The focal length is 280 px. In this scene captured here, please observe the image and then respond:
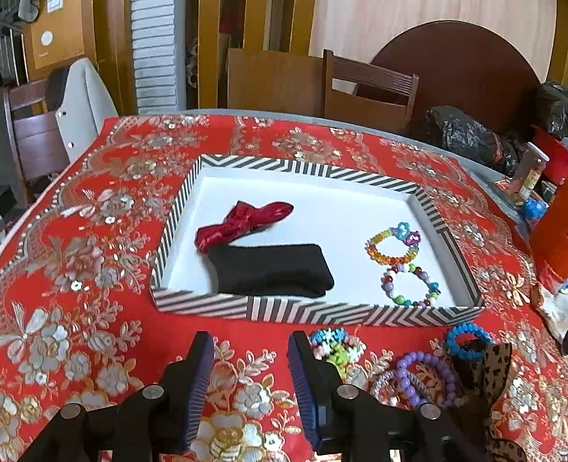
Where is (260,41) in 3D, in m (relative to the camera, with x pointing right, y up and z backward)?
(-0.068, 0.742, -0.910)

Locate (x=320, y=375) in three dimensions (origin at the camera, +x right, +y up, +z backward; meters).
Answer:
(0.013, -0.048, -0.085)

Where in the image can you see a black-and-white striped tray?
(316, 312)

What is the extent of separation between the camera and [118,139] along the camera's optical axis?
0.479 meters

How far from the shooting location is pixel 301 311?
0.216 metres

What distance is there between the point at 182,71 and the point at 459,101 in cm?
126.2

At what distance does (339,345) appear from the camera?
0.213 metres

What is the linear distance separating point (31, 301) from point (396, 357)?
36.8 centimetres

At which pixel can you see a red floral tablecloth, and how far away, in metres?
[69, 280], 0.225 metres

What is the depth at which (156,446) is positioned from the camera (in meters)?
0.051

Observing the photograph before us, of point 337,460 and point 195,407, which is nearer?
point 195,407

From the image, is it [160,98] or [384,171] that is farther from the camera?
[160,98]

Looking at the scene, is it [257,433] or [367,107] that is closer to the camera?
[257,433]

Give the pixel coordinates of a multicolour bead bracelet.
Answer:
(411, 287)

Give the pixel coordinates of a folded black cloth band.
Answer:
(270,271)

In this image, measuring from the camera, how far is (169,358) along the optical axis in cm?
19.1

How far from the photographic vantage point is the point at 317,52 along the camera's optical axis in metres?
1.029

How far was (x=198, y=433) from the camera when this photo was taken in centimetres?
15.1

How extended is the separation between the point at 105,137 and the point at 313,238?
0.493 meters

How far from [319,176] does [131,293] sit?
0.286 metres

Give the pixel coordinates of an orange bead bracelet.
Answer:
(391,246)

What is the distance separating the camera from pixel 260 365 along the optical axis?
7.93 inches

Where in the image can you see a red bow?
(243, 225)
